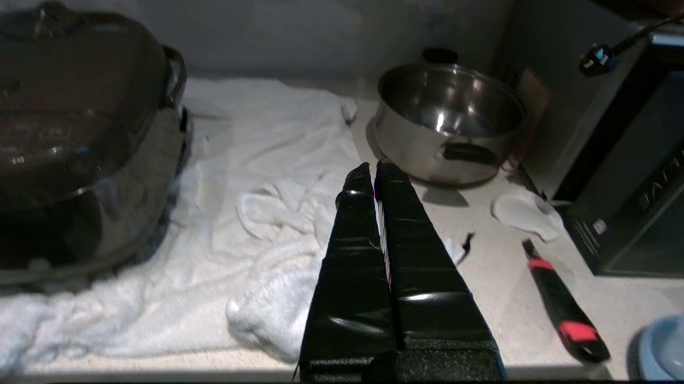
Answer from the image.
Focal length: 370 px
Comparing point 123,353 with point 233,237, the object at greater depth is point 233,237.
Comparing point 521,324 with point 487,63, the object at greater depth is point 487,63.
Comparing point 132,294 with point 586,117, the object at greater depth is point 586,117.
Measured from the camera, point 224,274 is 0.445 m away.
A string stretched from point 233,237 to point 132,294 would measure 0.131 m.
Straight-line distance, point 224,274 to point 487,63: 0.693 m.
